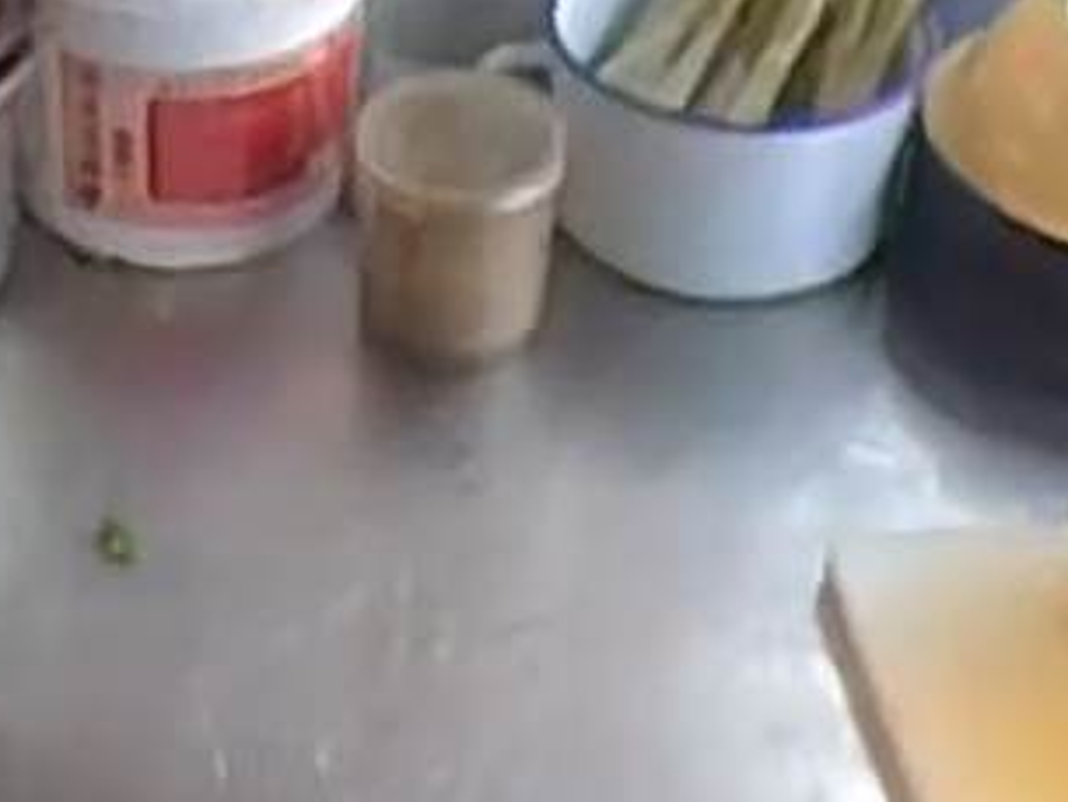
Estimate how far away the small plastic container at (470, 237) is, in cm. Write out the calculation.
Endpoints: (456, 69), (456, 369)
Physical size ≈ 12.7 cm
Apparent size = 369 - 69 = 300 px
Focal length ≈ 2650 px
Depth = focal length · physical size / apparent size = 2650 · 12.7 / 300 = 112.2 cm
